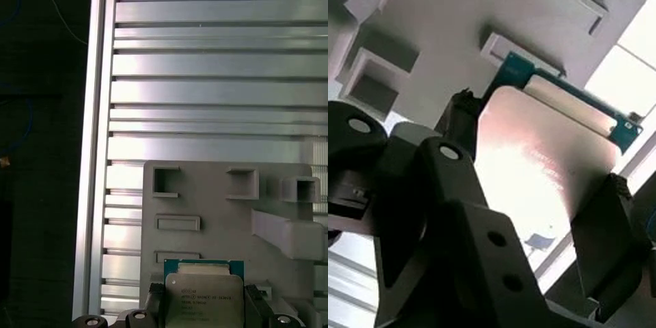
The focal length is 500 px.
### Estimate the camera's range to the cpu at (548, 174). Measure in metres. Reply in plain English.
Approximately 0.155 metres.

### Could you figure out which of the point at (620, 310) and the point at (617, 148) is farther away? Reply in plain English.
The point at (617, 148).

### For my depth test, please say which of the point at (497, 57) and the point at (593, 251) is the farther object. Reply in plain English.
That's the point at (497, 57).

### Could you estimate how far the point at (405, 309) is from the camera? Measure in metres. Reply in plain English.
Maybe 0.094 metres.

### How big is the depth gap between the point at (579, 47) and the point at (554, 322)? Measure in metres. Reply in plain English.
0.259 metres more distance.

